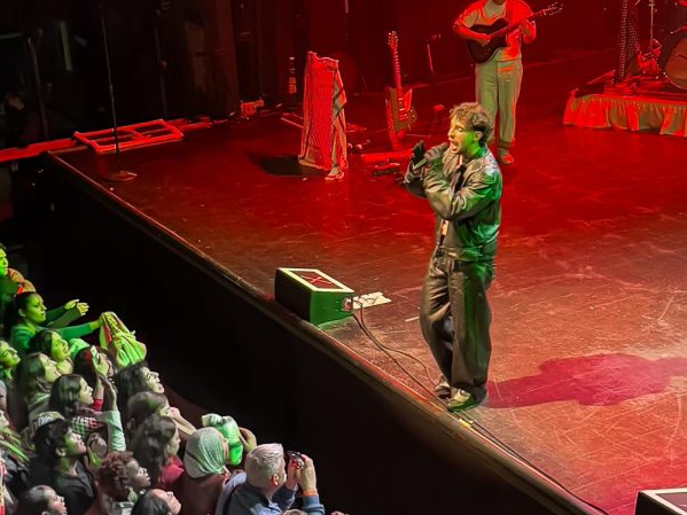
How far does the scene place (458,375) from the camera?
6.48 meters

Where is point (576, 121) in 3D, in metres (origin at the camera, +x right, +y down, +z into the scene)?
(1.94, -1.14, 11.50)

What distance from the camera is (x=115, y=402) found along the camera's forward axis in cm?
644

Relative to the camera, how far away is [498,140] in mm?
10346

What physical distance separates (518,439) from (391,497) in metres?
1.04

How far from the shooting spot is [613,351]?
711cm

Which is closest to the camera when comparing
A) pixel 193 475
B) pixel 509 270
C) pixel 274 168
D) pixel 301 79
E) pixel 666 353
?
pixel 193 475

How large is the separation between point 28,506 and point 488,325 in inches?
91.1

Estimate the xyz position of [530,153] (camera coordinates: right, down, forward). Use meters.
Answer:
(1.47, -0.82, 10.84)

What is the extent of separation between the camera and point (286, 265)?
28.4ft

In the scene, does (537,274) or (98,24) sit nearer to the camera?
(537,274)

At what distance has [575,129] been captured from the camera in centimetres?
1141

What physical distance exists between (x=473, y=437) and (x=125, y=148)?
632cm

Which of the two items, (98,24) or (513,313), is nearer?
(513,313)

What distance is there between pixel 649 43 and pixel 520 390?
696 cm

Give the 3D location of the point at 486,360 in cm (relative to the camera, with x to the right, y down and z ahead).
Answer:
(68, 49, 643)

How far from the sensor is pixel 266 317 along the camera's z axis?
8076 mm

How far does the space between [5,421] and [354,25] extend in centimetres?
796

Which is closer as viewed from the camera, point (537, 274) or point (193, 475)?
point (193, 475)

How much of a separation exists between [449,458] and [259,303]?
2116 mm

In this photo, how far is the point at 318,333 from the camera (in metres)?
7.49

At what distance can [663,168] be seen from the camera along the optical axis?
1016 centimetres

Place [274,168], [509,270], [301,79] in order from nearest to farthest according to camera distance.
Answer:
[509,270]
[274,168]
[301,79]
